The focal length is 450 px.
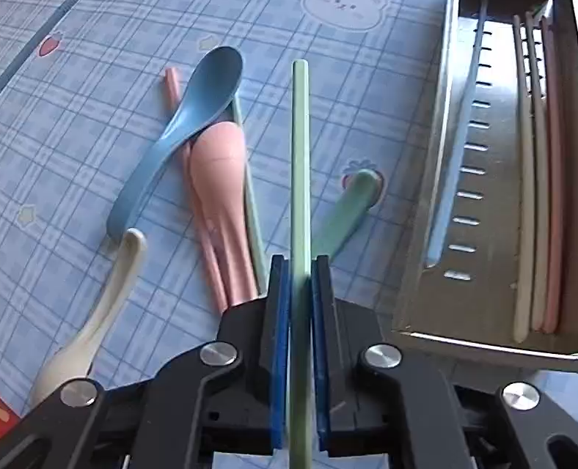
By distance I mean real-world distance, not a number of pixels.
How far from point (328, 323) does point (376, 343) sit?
0.038ft

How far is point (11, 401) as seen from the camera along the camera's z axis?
251mm

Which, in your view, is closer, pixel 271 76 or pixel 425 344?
pixel 425 344

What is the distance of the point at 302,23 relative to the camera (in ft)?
1.012

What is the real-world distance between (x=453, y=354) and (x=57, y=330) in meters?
0.233

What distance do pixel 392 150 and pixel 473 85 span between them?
72 millimetres

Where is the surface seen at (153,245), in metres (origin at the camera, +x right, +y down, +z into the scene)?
(-0.083, 0.009, 0.270)

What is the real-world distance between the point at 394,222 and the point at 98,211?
19.0 centimetres

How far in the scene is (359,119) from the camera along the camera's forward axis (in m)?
0.274

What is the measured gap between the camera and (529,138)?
9.58 inches

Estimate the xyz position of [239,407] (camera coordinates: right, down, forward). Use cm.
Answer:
(-0.9, 3.2, 7.8)

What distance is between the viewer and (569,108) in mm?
236

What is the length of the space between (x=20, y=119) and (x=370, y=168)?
0.961 feet

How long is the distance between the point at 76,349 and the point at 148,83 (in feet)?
0.653

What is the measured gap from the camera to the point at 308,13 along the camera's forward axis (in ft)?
1.021

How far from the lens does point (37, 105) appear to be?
0.331 metres

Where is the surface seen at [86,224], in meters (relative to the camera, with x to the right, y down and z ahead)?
(-0.136, -0.003, 0.284)

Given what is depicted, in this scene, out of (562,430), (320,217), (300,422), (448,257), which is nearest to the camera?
(562,430)

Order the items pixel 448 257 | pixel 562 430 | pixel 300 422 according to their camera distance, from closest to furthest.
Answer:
pixel 562 430
pixel 300 422
pixel 448 257

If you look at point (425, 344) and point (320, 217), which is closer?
point (425, 344)

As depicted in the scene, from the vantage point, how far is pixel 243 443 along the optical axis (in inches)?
2.95

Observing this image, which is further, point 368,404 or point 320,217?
point 320,217

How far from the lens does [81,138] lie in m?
0.310
